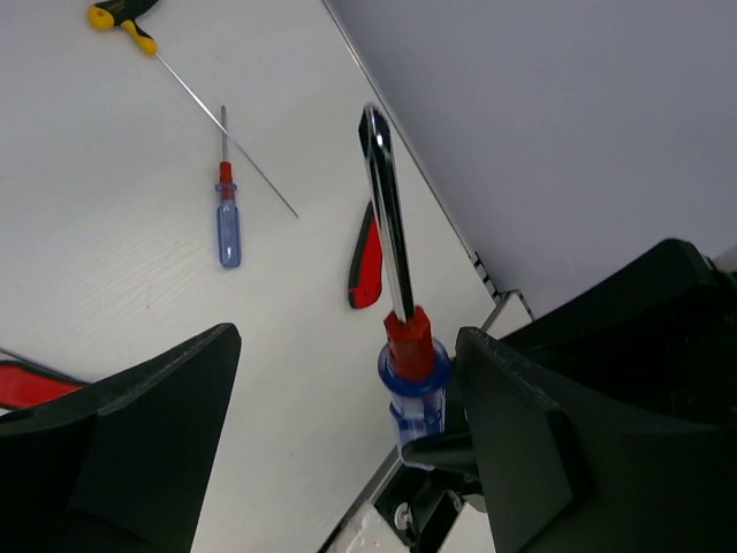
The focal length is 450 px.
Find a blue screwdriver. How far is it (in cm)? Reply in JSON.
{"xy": [228, 225], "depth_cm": 42.2}
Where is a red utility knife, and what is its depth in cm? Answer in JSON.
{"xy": [364, 277], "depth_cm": 50.1}
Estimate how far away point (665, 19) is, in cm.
41.2
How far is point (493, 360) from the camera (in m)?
0.110
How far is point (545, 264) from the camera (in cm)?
64.0
